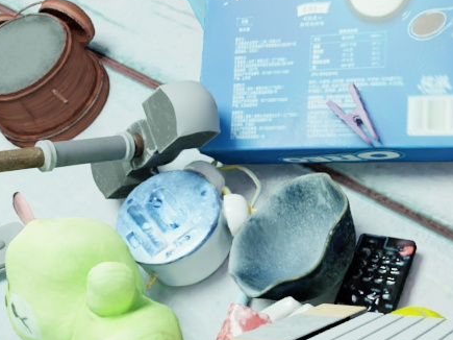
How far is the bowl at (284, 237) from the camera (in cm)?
71.4
